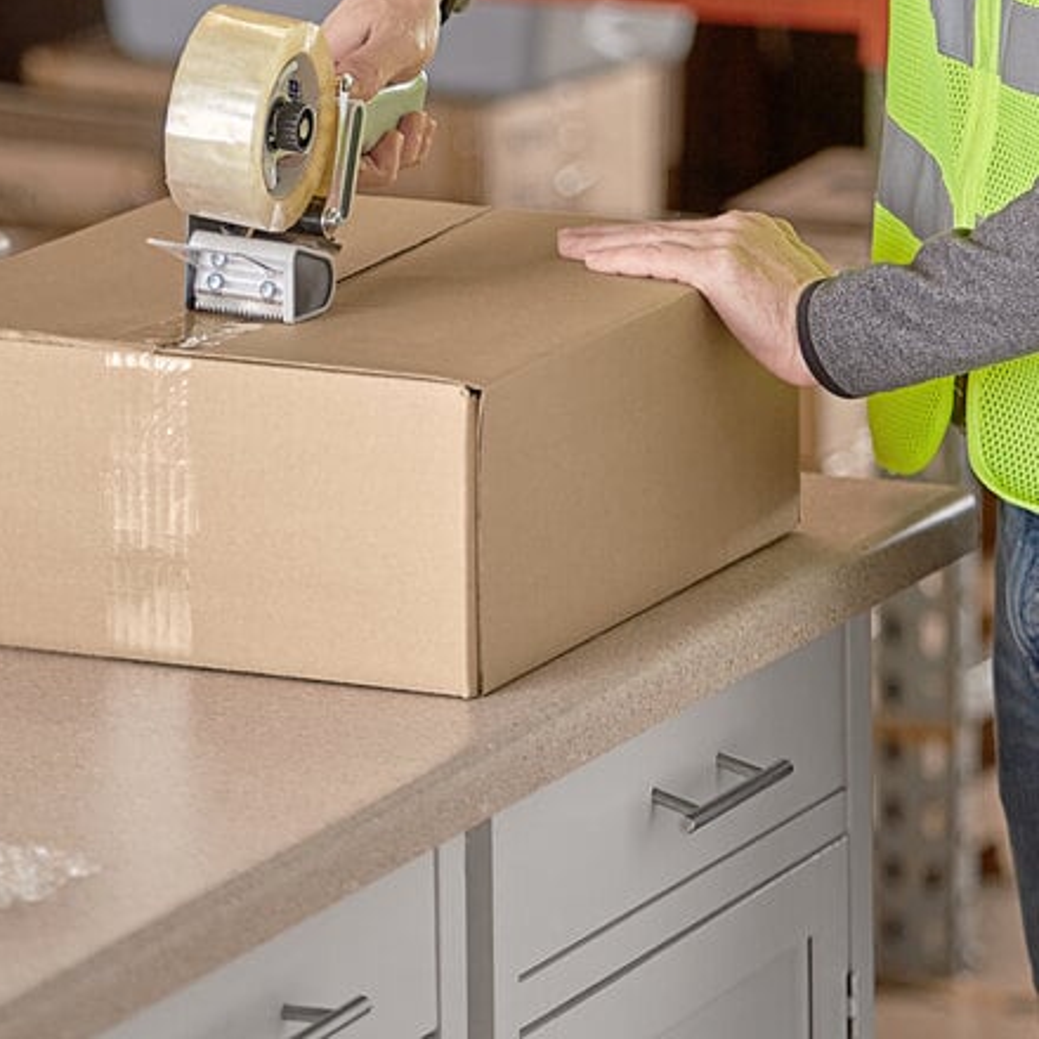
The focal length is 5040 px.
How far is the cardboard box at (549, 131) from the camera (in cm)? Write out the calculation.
Opposite edges: (382, 183), (663, 210)
True size ≈ 31.8 cm
Size in pixels = √((663 - 382)² + (210 - 183)²) = 282 px
Distance from the camera = focal length · true size / size in pixels = 5040 · 31.8 / 282 = 568.3 cm
